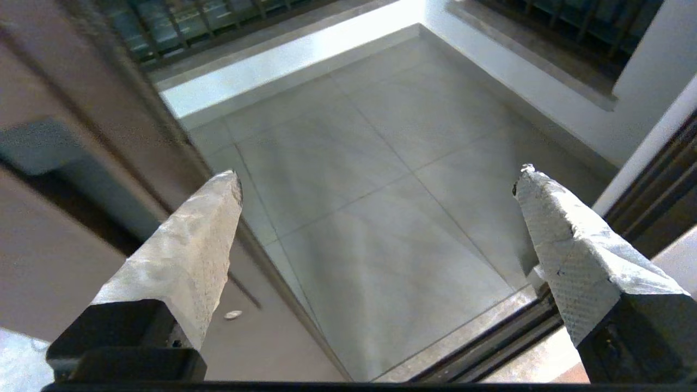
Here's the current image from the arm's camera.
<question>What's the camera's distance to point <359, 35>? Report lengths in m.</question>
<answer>About 2.016 meters.</answer>
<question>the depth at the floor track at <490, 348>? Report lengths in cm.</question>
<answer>107.6 centimeters or so.</answer>
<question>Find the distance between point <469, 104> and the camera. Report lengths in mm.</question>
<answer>It's roughly 1724 millimeters from the lens.</answer>
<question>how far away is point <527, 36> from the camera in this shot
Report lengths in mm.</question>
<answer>About 1510 millimeters from the camera.</answer>
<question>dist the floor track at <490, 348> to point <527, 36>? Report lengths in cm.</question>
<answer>approx 127.6 centimeters</answer>
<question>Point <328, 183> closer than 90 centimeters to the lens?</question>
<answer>No</answer>
